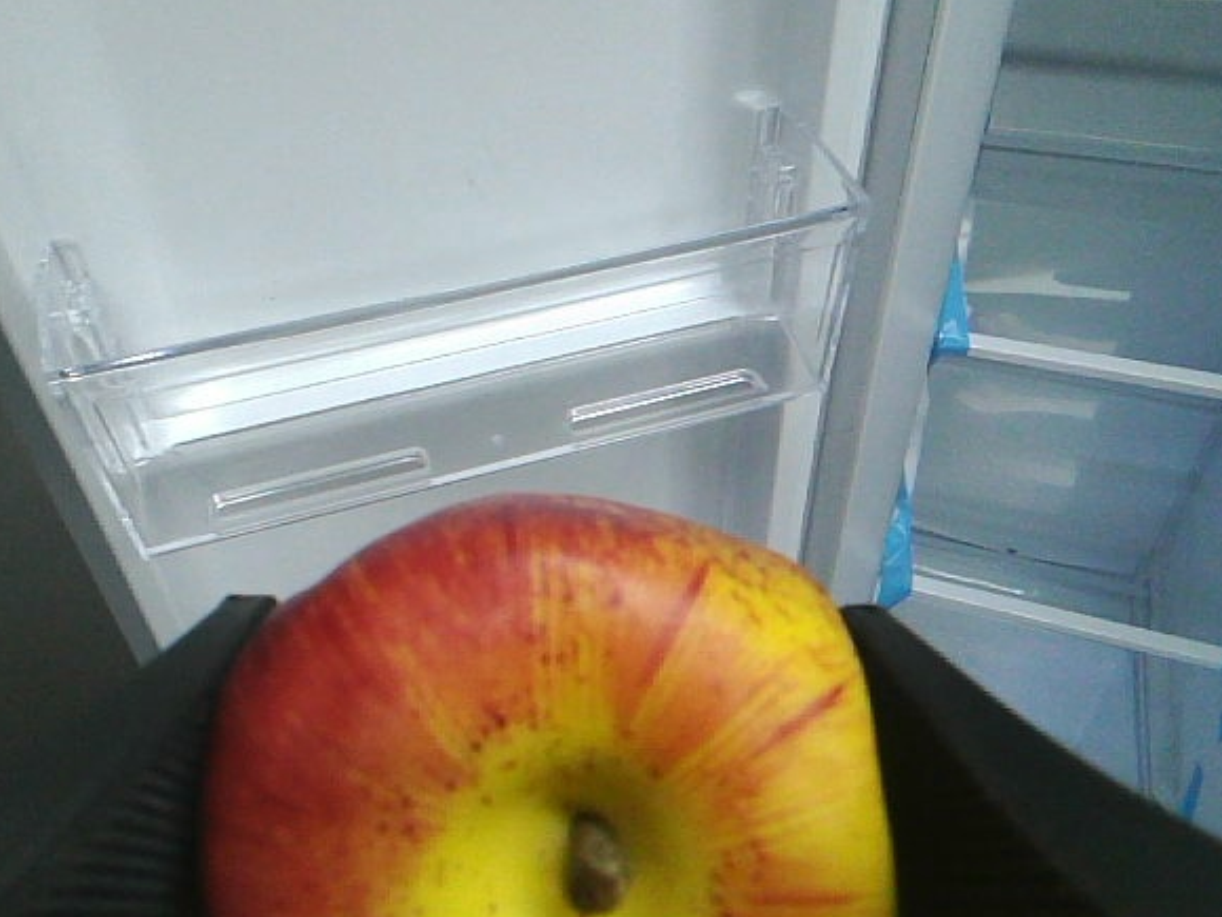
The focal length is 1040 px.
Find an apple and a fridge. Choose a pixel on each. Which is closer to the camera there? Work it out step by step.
Apple: pixel (555, 724), depth: about 8.9 cm
Fridge: pixel (355, 239), depth: about 37.8 cm
Comparison: 8.9 < 37.8
Answer: apple
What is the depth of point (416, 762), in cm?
8.3
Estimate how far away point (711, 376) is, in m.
0.41
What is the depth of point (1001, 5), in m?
0.40
